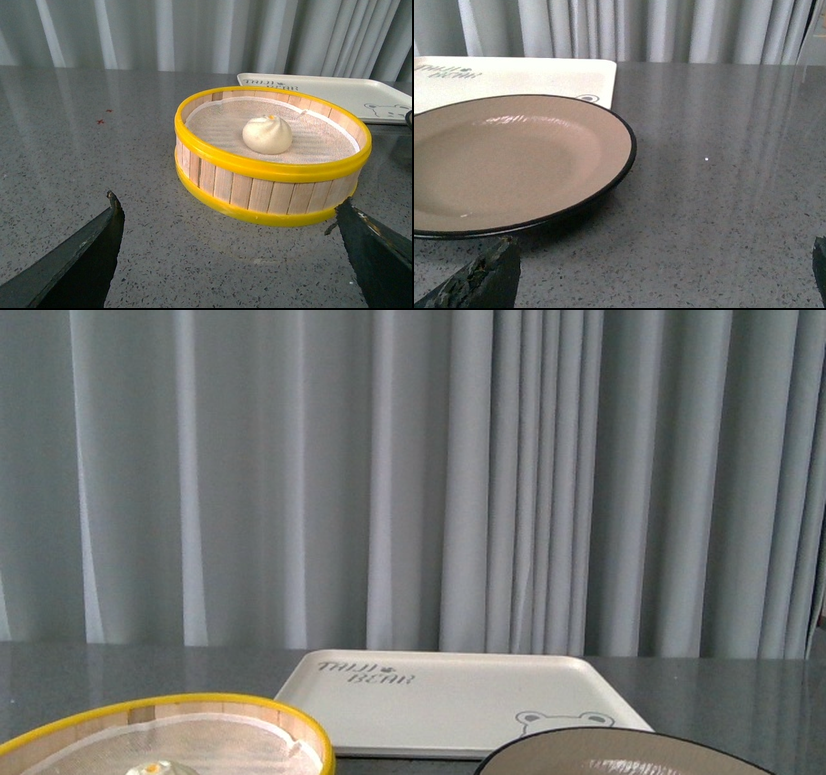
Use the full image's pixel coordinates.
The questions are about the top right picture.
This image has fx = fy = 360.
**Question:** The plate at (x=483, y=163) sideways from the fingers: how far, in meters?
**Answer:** 0.142m left

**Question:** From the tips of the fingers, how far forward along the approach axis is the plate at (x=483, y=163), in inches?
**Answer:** about 8.3in

